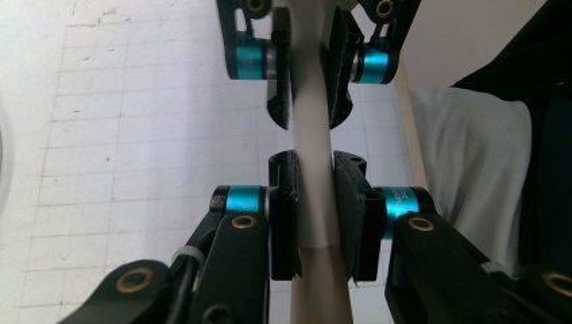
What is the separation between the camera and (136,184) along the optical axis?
188mm

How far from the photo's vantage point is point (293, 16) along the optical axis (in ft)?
0.334

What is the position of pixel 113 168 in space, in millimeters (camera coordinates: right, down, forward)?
(-113, 4, 192)

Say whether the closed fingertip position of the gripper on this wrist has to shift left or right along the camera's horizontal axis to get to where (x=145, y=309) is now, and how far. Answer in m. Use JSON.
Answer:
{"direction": "left", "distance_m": 0.033}

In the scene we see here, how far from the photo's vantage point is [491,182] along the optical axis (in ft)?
0.871

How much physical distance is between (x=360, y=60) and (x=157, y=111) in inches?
5.88

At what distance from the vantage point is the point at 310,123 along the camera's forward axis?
9.4 cm

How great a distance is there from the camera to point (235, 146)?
19.4 cm

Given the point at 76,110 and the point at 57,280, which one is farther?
the point at 76,110

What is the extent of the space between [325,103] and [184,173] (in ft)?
0.407

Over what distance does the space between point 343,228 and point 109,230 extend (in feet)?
0.530

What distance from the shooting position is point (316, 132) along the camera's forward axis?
93 millimetres

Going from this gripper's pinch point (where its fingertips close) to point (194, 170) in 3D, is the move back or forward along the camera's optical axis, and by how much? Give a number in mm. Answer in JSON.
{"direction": "forward", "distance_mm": 77}

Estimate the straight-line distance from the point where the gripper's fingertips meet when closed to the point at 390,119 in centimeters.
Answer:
11.1

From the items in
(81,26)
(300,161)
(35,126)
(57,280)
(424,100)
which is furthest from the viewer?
(424,100)

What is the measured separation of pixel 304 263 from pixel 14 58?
266mm

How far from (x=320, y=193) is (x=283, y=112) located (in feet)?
0.154

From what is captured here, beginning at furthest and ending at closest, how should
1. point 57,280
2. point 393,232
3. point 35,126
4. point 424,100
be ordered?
point 424,100, point 35,126, point 57,280, point 393,232

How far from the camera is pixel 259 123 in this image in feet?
0.651

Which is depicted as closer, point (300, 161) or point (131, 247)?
point (300, 161)

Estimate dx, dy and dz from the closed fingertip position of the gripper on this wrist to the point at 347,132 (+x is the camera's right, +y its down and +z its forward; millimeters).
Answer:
(31, -27, 83)

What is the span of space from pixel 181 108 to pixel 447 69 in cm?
86.6

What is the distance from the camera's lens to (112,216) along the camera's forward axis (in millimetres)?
183

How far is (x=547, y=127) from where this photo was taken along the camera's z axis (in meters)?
0.252

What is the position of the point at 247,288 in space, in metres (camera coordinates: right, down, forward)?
(-0.007, 0.021, 0.050)

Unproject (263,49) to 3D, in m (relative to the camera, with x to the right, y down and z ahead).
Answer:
(-0.007, -0.037, 0.095)
